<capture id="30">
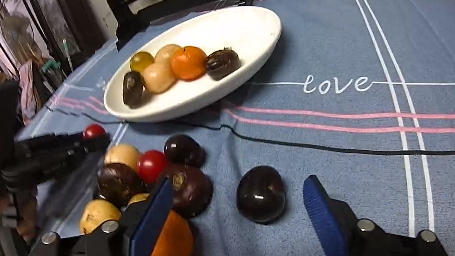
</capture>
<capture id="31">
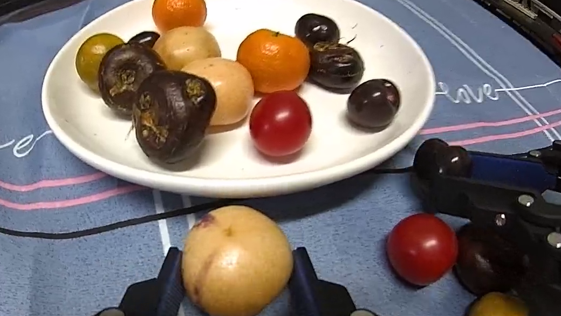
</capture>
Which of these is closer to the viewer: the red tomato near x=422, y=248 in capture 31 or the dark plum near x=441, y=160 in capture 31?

It's the red tomato.

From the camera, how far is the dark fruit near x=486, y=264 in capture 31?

Somewhere near 11.0 cm.

